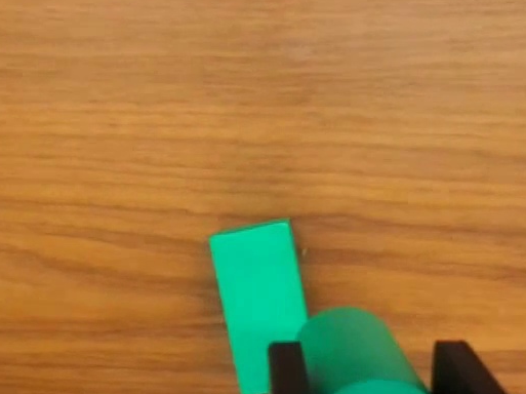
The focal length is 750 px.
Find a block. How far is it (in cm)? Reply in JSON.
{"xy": [254, 251], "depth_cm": 26.2}
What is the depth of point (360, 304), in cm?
29.2
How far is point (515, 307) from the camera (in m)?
0.287
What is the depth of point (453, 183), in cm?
28.1
